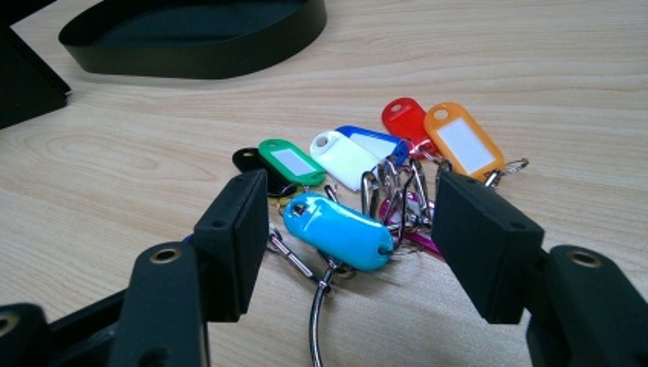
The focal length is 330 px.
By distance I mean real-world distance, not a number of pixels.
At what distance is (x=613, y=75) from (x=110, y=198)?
300 millimetres

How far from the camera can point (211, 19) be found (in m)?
0.358

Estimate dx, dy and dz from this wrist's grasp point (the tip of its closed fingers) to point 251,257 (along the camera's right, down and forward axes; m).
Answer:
(-0.027, 0.012, -0.028)

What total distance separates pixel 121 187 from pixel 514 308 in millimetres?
216

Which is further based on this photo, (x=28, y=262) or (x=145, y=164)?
(x=145, y=164)

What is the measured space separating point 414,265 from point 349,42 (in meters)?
0.197

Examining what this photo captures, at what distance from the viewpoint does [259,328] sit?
13.2 centimetres

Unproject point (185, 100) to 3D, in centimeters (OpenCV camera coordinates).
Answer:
(-10.8, -6.5, 25.9)

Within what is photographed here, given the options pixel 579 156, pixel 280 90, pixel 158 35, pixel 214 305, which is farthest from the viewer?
pixel 158 35

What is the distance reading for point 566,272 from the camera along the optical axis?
0.062 meters

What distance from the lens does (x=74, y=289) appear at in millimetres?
162

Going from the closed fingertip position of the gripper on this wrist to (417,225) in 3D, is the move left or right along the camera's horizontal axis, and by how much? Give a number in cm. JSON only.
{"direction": "right", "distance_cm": 3.1}

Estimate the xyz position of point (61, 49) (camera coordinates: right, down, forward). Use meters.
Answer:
(-0.313, -0.160, 0.395)

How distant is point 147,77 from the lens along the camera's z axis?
0.301m

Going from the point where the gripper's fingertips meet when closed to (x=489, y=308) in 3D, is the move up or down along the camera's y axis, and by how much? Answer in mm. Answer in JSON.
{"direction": "down", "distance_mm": 22}

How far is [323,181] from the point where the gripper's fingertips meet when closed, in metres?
0.062

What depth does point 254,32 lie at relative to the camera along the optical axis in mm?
244

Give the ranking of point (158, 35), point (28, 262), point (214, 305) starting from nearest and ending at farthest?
point (214, 305) < point (28, 262) < point (158, 35)

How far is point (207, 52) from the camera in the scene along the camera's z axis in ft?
0.829

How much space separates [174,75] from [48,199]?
13.6 centimetres

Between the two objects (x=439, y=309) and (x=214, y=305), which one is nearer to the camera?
(x=214, y=305)

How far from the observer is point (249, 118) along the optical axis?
0.742 feet

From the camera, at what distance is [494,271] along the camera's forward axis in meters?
0.074

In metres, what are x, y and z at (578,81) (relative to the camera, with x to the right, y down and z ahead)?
(0.144, -0.057, 0.186)

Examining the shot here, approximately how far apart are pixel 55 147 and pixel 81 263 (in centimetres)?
13.3

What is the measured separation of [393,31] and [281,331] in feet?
0.775

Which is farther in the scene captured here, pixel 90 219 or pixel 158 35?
pixel 158 35
